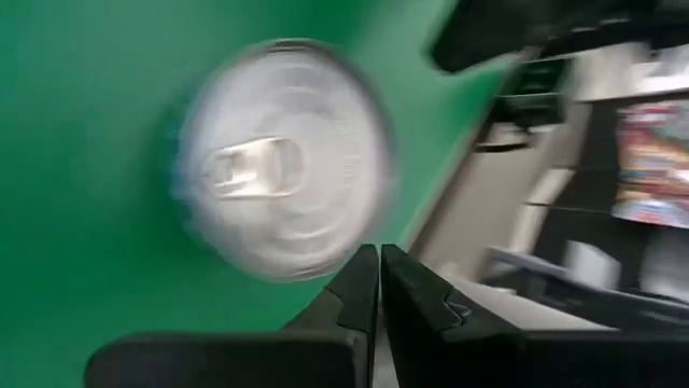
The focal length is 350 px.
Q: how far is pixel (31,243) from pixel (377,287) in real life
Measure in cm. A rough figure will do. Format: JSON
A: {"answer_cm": 10}
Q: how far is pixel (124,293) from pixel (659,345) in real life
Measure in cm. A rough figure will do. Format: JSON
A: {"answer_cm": 14}
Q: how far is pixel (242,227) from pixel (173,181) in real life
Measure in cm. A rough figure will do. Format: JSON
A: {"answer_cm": 3}
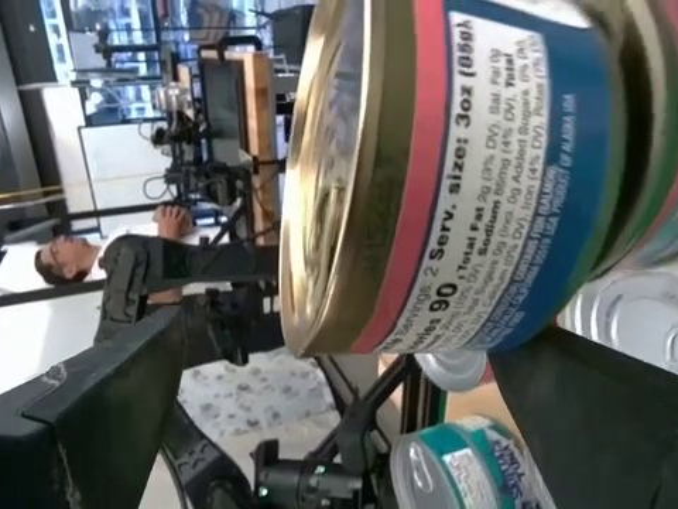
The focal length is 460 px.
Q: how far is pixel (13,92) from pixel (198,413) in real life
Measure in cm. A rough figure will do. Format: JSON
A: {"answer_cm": 283}
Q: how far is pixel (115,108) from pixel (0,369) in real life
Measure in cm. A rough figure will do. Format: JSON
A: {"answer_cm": 229}
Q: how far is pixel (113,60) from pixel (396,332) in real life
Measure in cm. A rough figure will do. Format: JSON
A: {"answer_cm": 382}
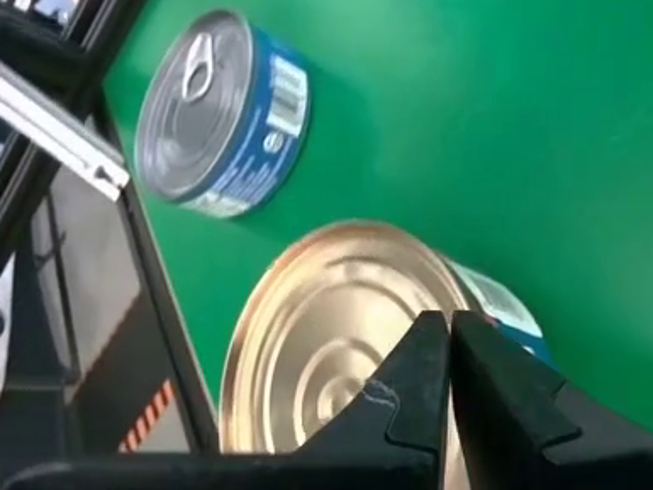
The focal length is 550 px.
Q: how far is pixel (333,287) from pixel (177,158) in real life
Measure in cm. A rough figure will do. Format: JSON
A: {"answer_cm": 13}
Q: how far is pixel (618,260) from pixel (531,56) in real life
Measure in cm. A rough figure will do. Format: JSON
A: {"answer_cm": 7}
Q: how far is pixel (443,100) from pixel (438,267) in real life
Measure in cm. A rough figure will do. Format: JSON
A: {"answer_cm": 9}
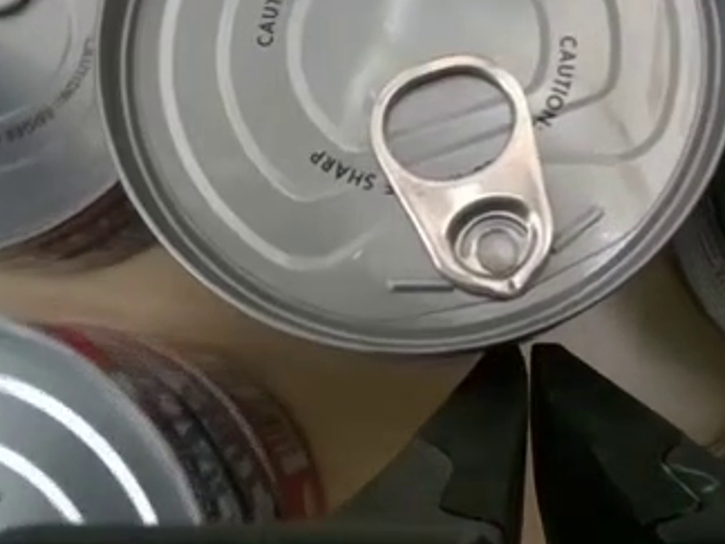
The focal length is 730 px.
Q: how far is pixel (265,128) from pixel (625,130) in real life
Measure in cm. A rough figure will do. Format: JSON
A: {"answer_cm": 5}
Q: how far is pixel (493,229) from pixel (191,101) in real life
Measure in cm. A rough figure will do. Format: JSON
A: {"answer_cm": 4}
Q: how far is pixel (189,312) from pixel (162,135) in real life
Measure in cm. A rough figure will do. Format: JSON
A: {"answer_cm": 7}
